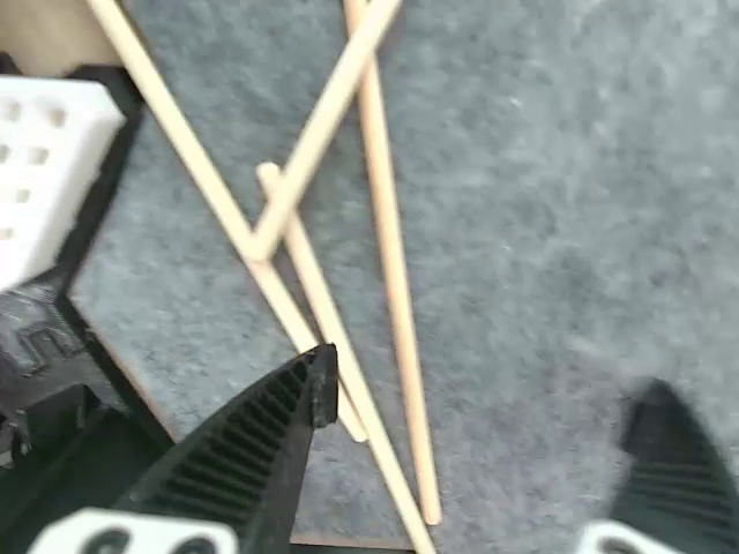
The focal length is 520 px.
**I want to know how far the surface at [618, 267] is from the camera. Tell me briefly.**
Roughly 14.4cm from the viewpoint.

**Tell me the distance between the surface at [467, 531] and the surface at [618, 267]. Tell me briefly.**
Straight line: 10.0cm.

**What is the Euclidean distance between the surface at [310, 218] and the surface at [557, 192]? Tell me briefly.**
The distance is about 6.6cm.

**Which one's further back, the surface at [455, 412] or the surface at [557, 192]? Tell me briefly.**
Looks like the surface at [455, 412].

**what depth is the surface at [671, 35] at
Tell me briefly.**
About 12.5cm from the camera.

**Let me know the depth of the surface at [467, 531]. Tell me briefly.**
17.4cm, roughly.

